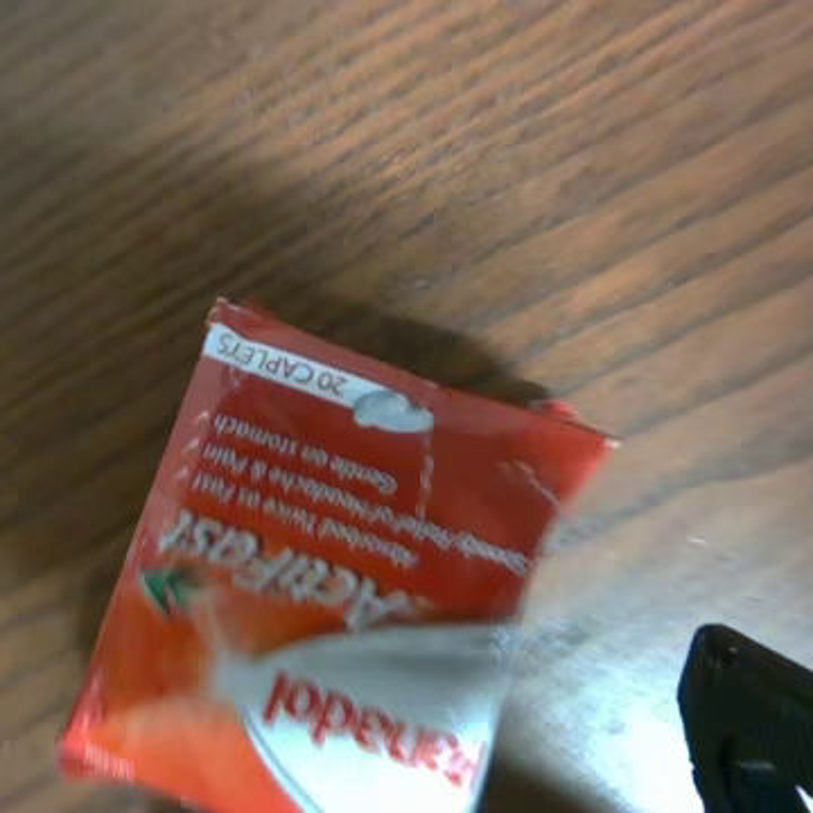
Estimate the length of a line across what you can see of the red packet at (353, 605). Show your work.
Real span: about 6.3 cm
Edges: (135, 529), (502, 657)
Span in the image = sqrt((502 - 135)^2 + (657 - 529)^2) = 389 px
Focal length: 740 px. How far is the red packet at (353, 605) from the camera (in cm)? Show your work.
Depth = focal length * real span / span in the image = 740 * 6.3 / 389 = 12.0 cm
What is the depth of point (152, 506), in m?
0.123
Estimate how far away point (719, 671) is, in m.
0.087
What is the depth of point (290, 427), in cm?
11.9
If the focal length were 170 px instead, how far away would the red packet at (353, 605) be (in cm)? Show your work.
Depth = focal length * real span / span in the image = 170 * 6.3 / 389 = 2.8 cm
